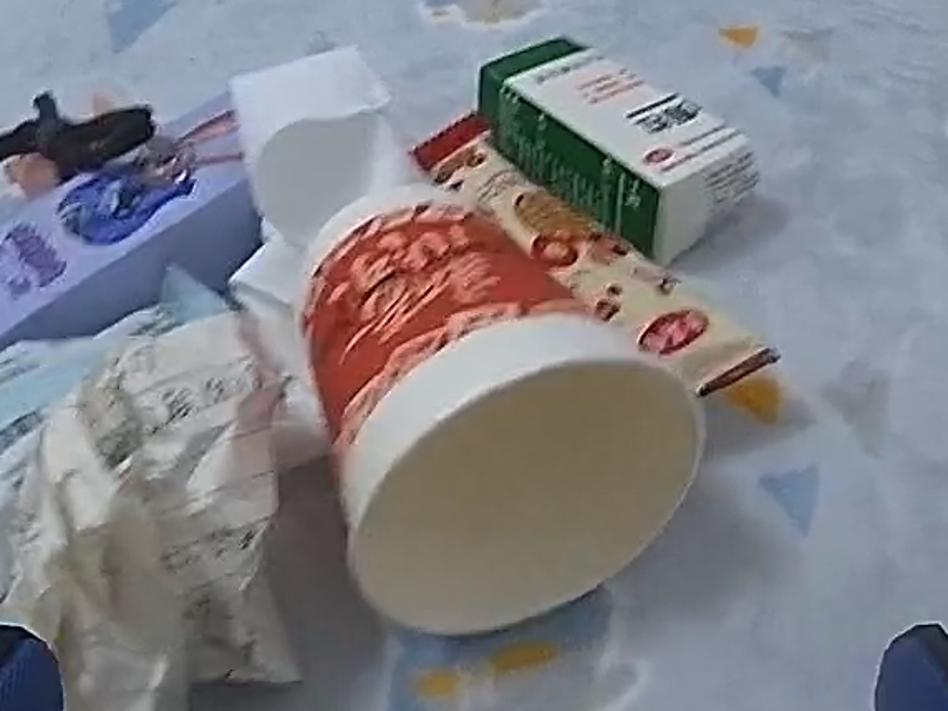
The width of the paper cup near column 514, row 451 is 63 millimeters.
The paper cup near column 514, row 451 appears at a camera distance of 183 millimeters.
